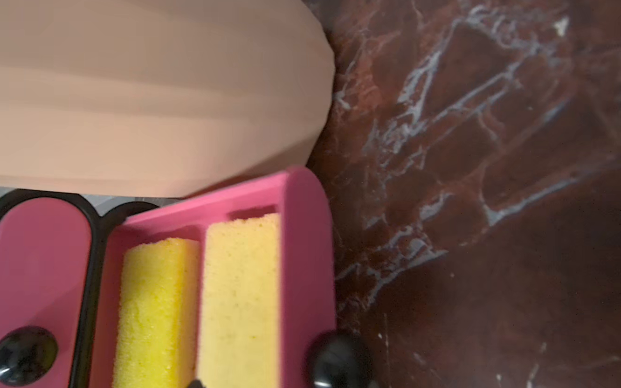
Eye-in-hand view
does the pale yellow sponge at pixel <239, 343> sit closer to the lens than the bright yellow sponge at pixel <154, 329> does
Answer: yes
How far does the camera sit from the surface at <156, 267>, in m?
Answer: The surface at <156, 267> sits about 0.189 metres away.
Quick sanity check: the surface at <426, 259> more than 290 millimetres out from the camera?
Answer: no
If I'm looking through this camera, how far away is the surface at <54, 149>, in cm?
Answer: Roughly 13.6 centimetres.
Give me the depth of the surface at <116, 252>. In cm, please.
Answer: 21.6 centimetres, roughly.
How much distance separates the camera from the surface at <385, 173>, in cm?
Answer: It's 18.9 centimetres away.
